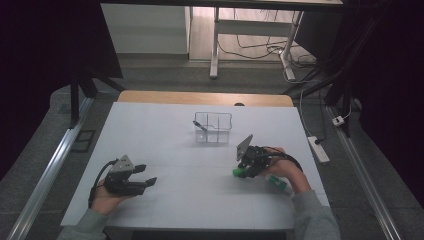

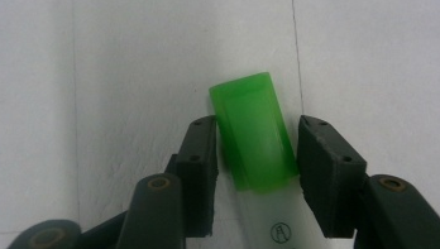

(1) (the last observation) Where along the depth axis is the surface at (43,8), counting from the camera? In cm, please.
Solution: The camera is 11.8 centimetres from the surface at (43,8).
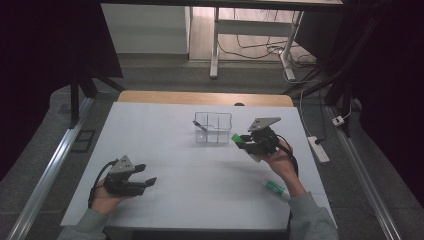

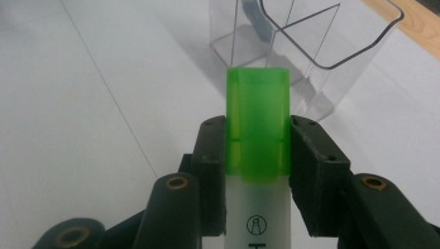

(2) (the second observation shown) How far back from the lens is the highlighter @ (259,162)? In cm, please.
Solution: I'd estimate 9.6 centimetres.
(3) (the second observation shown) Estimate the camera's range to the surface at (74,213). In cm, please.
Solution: It's roughly 11.2 centimetres from the lens.
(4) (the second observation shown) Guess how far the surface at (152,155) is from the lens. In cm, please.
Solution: Roughly 11.2 centimetres from the viewpoint.
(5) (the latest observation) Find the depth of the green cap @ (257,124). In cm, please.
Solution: Roughly 8.9 centimetres from the viewpoint.
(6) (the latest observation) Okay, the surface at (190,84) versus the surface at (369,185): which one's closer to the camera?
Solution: The surface at (369,185), by the look of it.
